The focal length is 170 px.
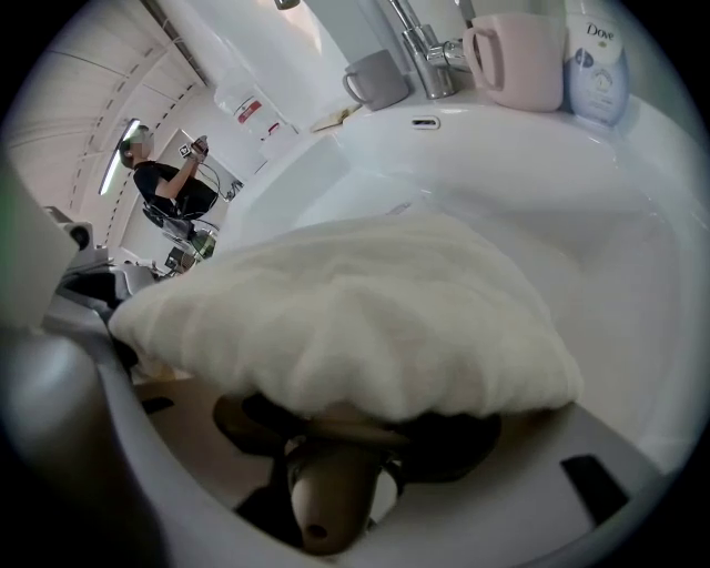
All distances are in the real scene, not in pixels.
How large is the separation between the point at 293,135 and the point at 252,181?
34.55 inches

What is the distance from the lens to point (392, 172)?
0.305m

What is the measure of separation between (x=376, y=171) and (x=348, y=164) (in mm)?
110

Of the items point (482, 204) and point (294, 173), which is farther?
point (294, 173)

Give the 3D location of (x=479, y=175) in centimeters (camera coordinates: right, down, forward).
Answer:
(16.1, -13.2, 16.5)

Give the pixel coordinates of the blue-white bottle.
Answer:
[604, 66]

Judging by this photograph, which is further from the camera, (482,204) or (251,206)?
(251,206)

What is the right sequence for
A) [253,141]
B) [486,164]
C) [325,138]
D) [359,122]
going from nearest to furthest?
1. [486,164]
2. [359,122]
3. [325,138]
4. [253,141]

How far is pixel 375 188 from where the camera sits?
334 mm

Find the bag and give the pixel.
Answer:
(355,323)

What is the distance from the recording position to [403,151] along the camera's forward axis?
245 mm

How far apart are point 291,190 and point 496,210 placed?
43.8 centimetres

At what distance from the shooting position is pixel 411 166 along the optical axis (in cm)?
25.6

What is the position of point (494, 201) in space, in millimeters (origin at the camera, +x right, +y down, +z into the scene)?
(182, -101, 168)

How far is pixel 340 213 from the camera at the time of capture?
1.159 feet

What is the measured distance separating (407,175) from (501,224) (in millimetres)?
186

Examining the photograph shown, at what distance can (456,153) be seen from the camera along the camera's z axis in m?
0.172

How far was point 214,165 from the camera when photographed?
8.894 ft

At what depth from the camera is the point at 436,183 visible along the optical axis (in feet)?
0.771
